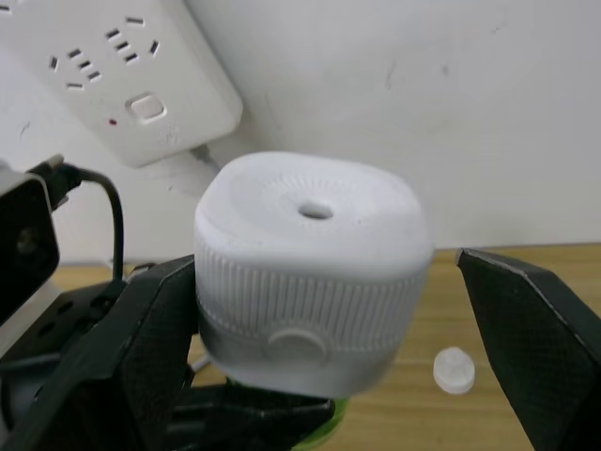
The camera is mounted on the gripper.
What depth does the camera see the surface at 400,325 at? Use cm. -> ~8.2 cm
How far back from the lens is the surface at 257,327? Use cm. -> ~7.9 cm
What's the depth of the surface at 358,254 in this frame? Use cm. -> ~7.4 cm
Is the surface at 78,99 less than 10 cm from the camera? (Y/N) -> N
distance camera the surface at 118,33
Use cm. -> ~18.4 cm
